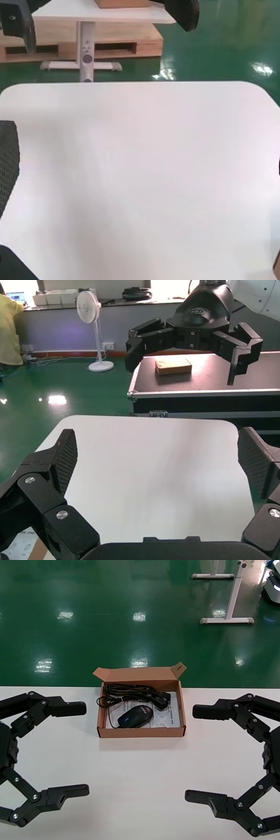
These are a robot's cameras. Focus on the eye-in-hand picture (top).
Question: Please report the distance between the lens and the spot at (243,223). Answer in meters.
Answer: I'd estimate 0.606 m.

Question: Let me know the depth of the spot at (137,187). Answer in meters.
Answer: Somewhere near 0.662 m.

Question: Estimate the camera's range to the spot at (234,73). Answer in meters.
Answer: The depth is 2.589 m.

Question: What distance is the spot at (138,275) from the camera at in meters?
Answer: Roughly 0.540 m from the viewpoint.

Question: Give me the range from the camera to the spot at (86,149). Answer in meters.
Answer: It's 0.732 m away.

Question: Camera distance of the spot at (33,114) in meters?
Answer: The spot at (33,114) sits about 0.823 m away.

